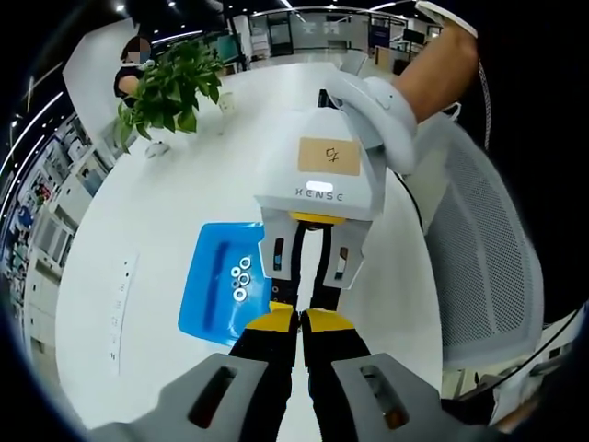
**I'm trying to figure out if point (x=190, y=80) or point (x=356, y=246) is closer to the camera. Which?**
Point (x=356, y=246)

**Tell me the distance between the camera and point (x=198, y=354).**
Approx. 0.210 metres

**Distance between point (x=175, y=275) and point (x=190, y=80) please**
Approx. 0.495 metres

**Based on this photo, what's the distance between point (x=198, y=354) and point (x=453, y=307)?**
Approx. 0.400 metres

**Checking: how far is point (x=453, y=307) from my camera right now?**
Approx. 0.214 metres

